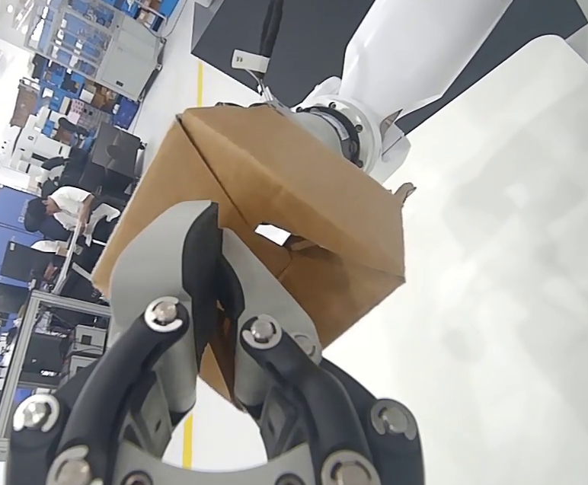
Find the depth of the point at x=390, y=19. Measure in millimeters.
294 millimeters
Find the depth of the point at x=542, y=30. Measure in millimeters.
1136 millimeters
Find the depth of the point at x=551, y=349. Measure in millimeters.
424 millimeters
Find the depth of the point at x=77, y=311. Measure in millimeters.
2976 millimeters
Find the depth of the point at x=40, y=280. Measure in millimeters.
2826 millimeters
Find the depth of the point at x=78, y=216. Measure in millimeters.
2992 millimeters
